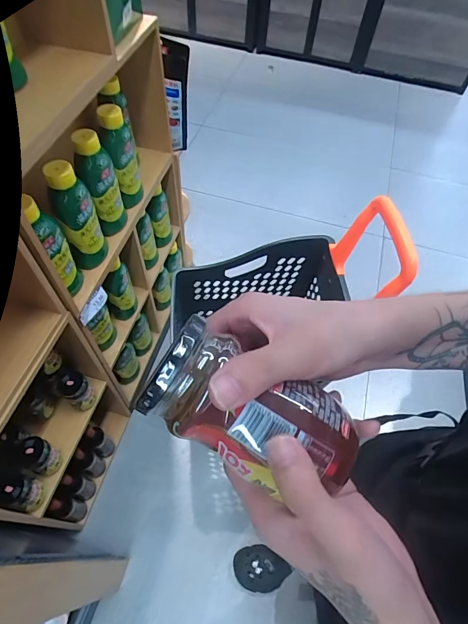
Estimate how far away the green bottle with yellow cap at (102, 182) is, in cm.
87.4
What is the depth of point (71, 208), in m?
0.78
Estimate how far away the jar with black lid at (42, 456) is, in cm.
88.9
